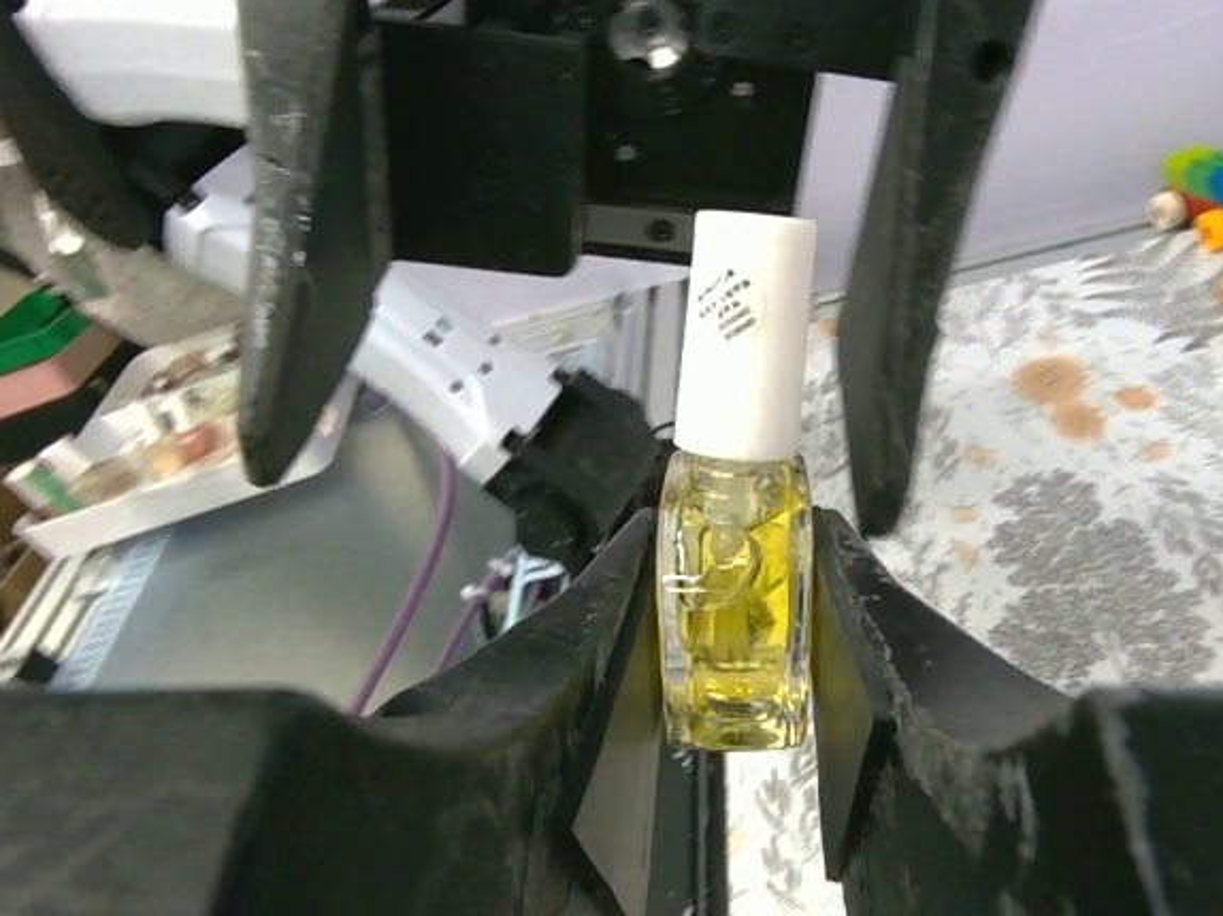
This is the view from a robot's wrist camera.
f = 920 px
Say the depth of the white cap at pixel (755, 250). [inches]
It's roughly 4.3 in from the lens.

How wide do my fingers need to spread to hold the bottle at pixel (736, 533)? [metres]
The bottle at pixel (736, 533): about 0.018 m.

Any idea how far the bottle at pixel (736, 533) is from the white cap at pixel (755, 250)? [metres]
Roughly 0.035 m in a straight line.

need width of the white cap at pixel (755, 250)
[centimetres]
roughly 1.5 cm

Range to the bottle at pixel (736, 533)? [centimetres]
Roughly 11.4 cm.

